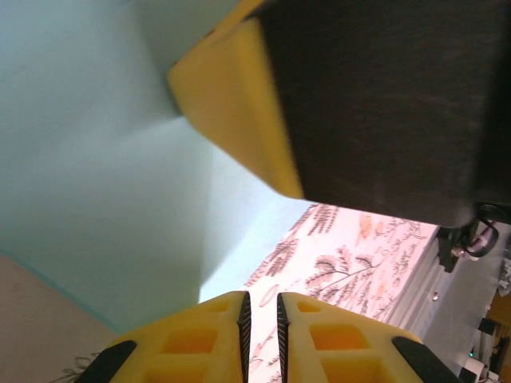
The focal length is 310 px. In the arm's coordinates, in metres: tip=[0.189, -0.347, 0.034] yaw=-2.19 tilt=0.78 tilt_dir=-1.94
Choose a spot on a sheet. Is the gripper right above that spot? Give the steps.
Sheet: at (87, 159)
Spot straight below the gripper: (222, 279)
Gap right in the picture ≈ -0.036 m
Gap up in the picture ≈ 0.048 m
Picture right, in the arm's axes = (cos(yaw), sin(yaw)) = (cos(-2.19), sin(-2.19)) = (-0.580, -0.814)
Picture up, in the arm's axes = (-sin(yaw), cos(yaw)) = (0.814, -0.580)
Move = gap right · picture right + gap up · picture up = -0.036 · (-0.580, -0.814) + 0.048 · (0.814, -0.580) = (0.060, 0.001) m
Target = tip + move = (0.189, -0.347) + (0.060, 0.001) = (0.249, -0.346) m
Length of the move = √(0.060² + 0.001²) = 0.060 m
Lined up (within 0.02 m)? 0.060 ≥ 0.02, so no
